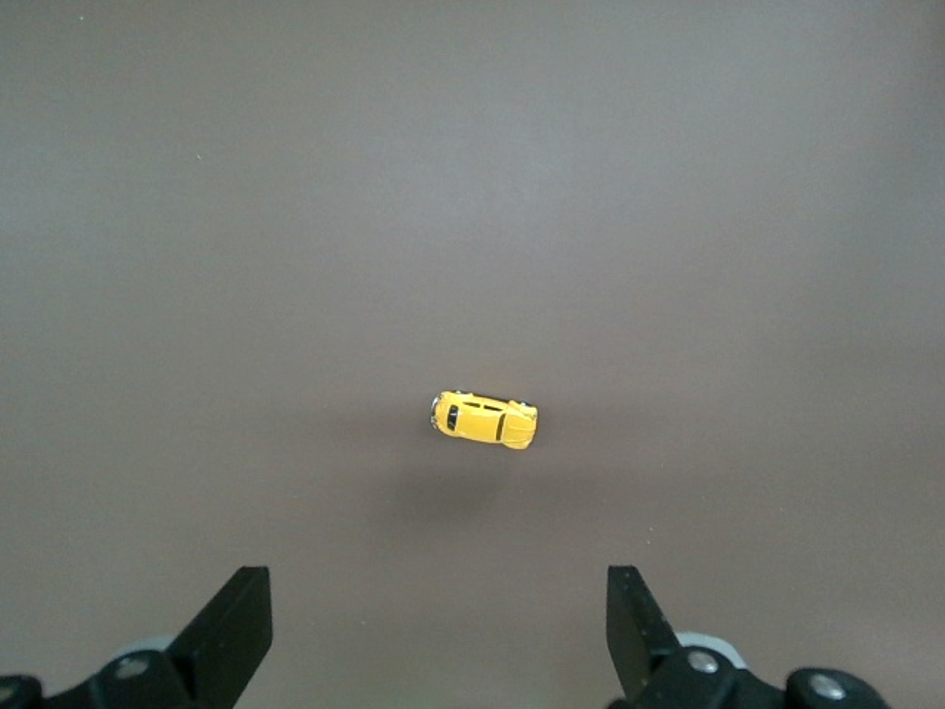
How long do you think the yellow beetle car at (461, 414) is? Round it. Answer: The longest measurement of the yellow beetle car at (461, 414) is around 0.11 m.
